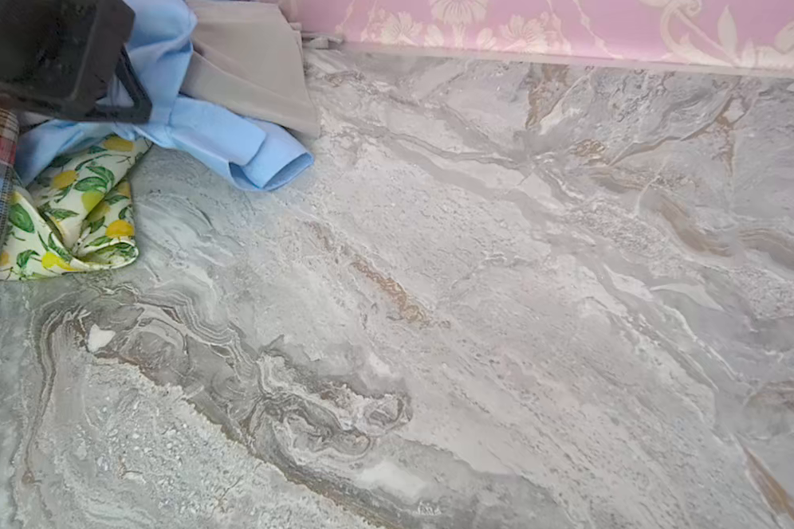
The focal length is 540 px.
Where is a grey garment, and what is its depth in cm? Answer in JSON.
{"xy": [251, 68], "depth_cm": 46.0}
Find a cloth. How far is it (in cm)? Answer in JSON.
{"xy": [219, 135], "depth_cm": 41.1}
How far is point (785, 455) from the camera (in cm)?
26.6
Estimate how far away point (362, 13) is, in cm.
50.9
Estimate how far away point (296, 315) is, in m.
0.357
